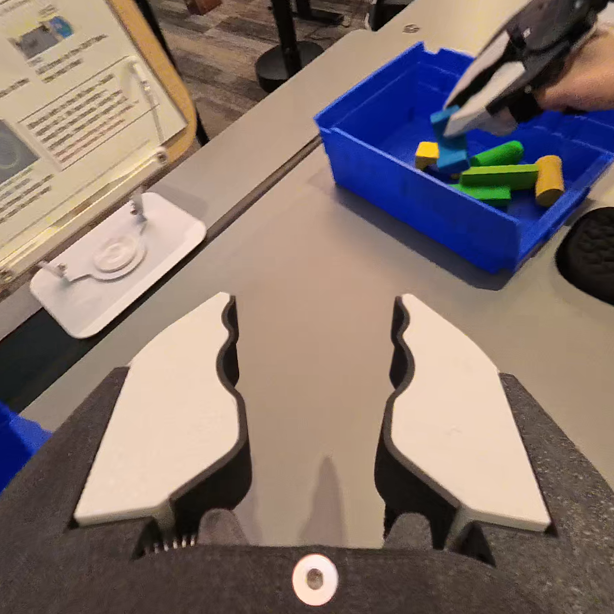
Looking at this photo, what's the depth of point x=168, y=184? approx. 61.5 centimetres
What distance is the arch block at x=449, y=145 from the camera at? approx. 40.7 centimetres
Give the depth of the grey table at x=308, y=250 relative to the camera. approx. 49.4 centimetres
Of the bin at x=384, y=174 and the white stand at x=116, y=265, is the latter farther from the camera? yes
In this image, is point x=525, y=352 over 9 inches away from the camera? yes
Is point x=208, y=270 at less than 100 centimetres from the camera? yes
